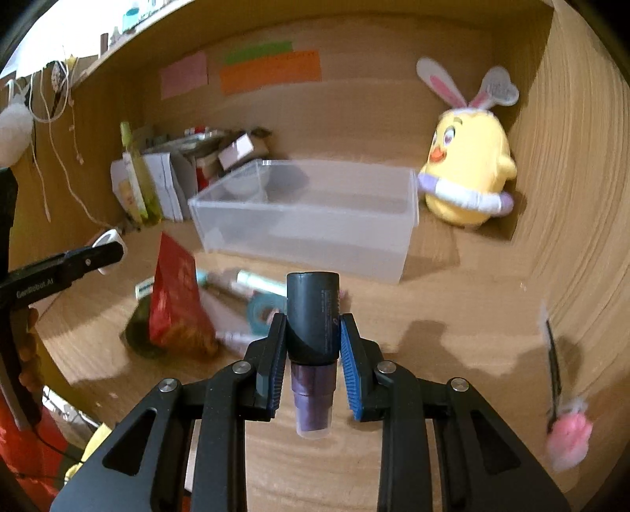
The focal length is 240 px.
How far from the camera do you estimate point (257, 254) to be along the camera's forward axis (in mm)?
288

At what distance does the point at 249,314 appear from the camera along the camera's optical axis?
19.5 cm

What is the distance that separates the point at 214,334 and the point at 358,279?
0.152 meters

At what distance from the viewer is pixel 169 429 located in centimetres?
4.6

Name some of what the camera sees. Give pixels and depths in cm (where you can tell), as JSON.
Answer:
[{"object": "red packet", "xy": [173, 299], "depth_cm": 16.6}, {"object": "yellow chick plush", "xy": [468, 173], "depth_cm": 24.3}, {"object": "dark cap", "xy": [313, 315], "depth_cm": 10.4}, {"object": "pink-ended clip", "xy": [563, 417]}]

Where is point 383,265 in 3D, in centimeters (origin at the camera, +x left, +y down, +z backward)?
(-7.2, 0.4, -23.3)

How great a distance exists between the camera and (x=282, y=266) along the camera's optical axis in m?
0.276

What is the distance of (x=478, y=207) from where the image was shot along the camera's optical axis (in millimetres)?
233

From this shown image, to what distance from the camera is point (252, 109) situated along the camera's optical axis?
15.98 inches

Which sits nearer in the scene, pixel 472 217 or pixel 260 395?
pixel 260 395

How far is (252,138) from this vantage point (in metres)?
0.396

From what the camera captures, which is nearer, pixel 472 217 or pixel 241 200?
pixel 472 217

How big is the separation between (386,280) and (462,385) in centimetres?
18.5

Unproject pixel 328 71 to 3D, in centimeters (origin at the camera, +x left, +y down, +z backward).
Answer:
(-3.2, -33.4, -33.3)

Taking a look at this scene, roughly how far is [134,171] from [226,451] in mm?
474

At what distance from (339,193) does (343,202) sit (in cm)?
1.6

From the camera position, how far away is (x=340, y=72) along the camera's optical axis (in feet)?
1.079

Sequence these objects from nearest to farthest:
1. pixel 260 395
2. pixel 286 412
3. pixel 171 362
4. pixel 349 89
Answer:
pixel 260 395 → pixel 286 412 → pixel 171 362 → pixel 349 89
